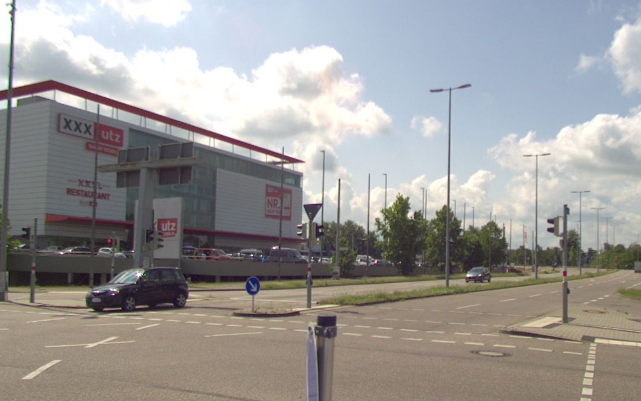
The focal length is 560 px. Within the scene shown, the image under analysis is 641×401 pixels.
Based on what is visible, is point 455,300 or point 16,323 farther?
point 455,300

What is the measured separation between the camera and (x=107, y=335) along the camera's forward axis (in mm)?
12054

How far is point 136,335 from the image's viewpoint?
1215 centimetres

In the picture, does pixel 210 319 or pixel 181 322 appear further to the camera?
pixel 210 319

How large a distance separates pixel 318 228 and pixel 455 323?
6.87 m

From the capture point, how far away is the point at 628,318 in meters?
18.7

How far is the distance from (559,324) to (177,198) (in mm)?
30185

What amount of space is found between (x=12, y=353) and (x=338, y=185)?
1862 inches

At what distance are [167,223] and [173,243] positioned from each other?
1.60 metres

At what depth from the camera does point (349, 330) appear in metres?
14.0

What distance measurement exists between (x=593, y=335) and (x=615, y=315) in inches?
269

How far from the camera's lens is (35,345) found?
413 inches

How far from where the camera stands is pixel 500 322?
16462mm

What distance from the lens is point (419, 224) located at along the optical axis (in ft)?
239

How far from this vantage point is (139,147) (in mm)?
26119

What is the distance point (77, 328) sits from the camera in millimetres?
13302

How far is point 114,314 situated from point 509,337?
1224 cm

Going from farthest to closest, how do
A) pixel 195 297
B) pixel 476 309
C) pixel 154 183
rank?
1. pixel 154 183
2. pixel 195 297
3. pixel 476 309

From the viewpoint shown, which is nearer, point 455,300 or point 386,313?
point 386,313

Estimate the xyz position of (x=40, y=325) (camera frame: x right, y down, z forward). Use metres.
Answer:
(-6.86, 2.99, 14.01)

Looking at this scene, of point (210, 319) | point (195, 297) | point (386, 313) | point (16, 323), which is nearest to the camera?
point (16, 323)

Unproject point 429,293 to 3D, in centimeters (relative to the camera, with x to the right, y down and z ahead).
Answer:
(574, 469, 2895)

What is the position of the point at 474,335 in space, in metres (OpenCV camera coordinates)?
(3.70, 3.14, 13.18)
